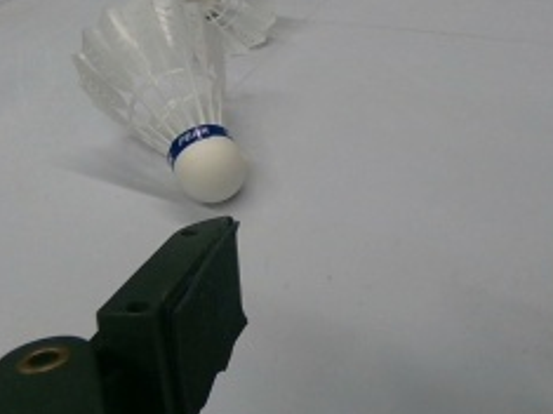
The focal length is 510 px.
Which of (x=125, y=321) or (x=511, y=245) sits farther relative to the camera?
(x=511, y=245)

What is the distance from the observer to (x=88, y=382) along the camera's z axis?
0.209 ft

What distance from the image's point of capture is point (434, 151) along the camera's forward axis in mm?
202

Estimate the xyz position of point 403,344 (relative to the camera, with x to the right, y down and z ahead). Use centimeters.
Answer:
(3.7, 4.0, 14.2)

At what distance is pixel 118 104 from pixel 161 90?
0.021m

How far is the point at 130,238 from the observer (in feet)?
0.656

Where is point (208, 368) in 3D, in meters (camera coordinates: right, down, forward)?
(-0.010, 0.026, 0.082)

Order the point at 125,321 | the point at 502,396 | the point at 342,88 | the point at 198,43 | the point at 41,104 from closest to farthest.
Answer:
1. the point at 125,321
2. the point at 502,396
3. the point at 198,43
4. the point at 342,88
5. the point at 41,104

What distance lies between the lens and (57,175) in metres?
0.239

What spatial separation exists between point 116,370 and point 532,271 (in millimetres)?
129

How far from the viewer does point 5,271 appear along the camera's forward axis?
0.657ft

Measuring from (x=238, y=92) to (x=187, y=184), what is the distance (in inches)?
3.31

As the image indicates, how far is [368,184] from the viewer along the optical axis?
0.195 metres

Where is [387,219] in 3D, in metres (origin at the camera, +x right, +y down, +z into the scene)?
(0.040, 0.005, 0.179)

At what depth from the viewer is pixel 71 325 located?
175 mm

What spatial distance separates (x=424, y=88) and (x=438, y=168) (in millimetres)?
60

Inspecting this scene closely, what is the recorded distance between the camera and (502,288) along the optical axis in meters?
0.148

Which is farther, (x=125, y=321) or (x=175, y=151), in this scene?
(x=175, y=151)

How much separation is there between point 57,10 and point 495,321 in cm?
36.8

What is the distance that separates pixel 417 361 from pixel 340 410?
25 millimetres

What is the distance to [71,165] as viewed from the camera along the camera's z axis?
9.59 inches

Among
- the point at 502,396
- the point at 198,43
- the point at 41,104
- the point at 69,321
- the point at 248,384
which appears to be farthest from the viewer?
the point at 41,104

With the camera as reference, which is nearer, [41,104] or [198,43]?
[198,43]
